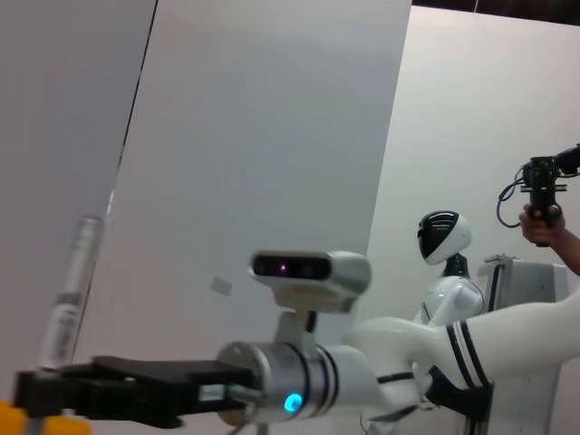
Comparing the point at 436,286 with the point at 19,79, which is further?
the point at 436,286

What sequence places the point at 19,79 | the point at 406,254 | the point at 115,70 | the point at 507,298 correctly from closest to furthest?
the point at 19,79, the point at 115,70, the point at 507,298, the point at 406,254

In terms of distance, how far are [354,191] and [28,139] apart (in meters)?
0.445

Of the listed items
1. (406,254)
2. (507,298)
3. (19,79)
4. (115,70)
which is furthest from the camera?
(406,254)

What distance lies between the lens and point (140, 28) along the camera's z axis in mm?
848

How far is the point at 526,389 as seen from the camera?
1.880 metres

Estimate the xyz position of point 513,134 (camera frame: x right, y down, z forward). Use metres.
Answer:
(1.105, -0.412, 2.682)

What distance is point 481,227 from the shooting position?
2.622 meters

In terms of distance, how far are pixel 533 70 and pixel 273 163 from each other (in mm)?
2378

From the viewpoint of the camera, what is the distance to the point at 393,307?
8.477 feet

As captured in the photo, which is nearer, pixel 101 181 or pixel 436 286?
pixel 101 181

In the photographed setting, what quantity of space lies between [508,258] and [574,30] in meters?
1.525

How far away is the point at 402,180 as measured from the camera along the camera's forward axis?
2.667m

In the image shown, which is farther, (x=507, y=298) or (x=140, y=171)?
(x=507, y=298)

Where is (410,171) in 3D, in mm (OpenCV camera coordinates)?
(613, -233, 2669)

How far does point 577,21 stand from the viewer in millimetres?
3544

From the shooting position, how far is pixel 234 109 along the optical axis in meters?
0.843

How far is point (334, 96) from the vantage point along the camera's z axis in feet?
2.734

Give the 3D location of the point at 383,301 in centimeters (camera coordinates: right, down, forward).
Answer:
(46.8, 38.3, 259.3)

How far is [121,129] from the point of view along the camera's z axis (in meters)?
0.843

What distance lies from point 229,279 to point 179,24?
0.403m

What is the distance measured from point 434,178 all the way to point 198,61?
199.7cm

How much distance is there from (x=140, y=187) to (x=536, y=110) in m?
2.400
